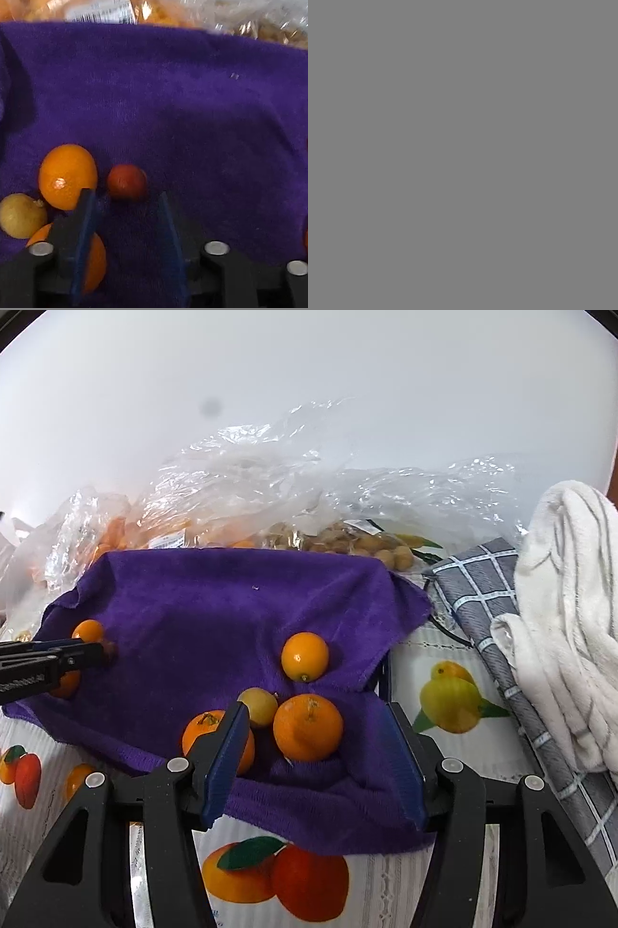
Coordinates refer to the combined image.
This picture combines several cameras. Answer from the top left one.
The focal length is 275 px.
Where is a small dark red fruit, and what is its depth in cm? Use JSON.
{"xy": [126, 182], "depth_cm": 14.4}
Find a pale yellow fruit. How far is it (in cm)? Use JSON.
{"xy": [21, 216], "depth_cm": 12.3}
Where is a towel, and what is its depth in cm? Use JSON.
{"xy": [177, 103], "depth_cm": 20.7}
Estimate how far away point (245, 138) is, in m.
0.198
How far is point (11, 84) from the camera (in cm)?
17.8
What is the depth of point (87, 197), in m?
0.107
